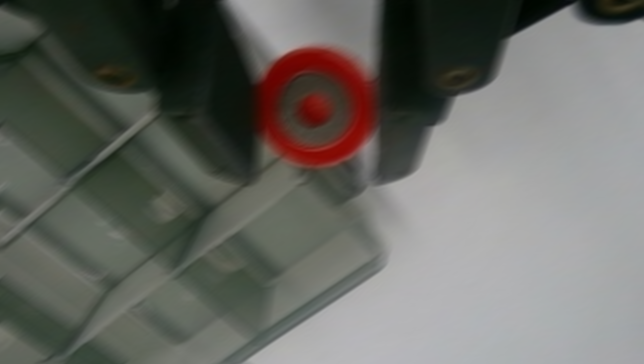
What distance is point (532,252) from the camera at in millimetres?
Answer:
214
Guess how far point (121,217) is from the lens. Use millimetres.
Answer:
161
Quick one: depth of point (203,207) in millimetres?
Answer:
200
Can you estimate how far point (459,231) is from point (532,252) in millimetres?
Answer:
43
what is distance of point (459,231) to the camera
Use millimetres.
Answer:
208
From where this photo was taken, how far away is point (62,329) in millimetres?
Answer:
191
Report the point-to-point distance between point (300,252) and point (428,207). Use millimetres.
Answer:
66
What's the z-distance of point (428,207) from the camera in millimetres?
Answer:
203
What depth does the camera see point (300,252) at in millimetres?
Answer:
211
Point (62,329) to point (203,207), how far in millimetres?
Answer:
76
